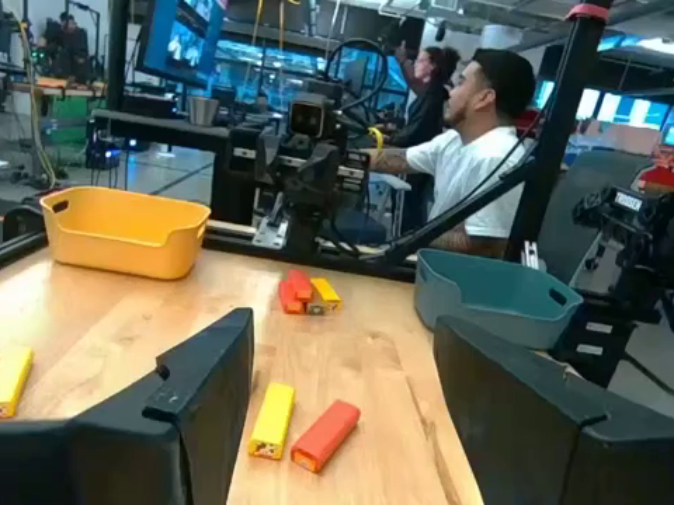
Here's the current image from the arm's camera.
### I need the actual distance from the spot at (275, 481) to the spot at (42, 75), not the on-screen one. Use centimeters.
481.7 cm

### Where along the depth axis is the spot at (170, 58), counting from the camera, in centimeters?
132.2 cm

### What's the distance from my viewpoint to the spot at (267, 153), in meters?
0.559 m

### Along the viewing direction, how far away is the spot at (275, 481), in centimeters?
31.3 cm

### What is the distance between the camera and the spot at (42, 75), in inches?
155.7 in

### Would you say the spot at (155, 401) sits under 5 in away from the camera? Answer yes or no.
yes

